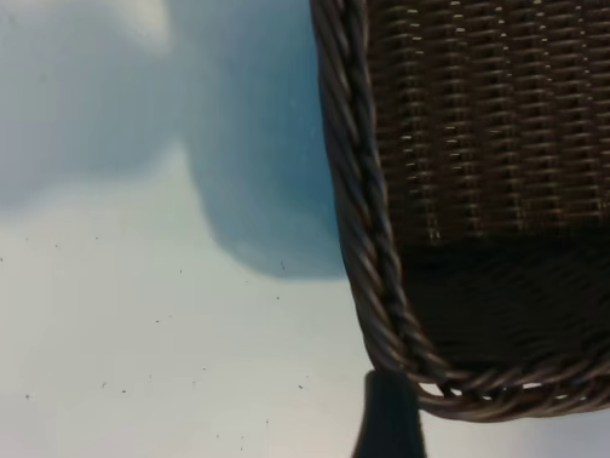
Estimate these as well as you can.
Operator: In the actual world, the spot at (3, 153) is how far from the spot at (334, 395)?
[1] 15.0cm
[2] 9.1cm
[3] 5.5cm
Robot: 2
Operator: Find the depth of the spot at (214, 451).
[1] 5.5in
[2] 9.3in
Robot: 1
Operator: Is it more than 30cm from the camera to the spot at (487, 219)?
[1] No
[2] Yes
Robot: 1
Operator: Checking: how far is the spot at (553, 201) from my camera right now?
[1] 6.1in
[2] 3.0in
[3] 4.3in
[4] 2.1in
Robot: 1
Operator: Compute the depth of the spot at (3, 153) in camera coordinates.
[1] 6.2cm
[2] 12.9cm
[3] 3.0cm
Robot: 2
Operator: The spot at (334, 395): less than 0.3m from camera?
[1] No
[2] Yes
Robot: 2
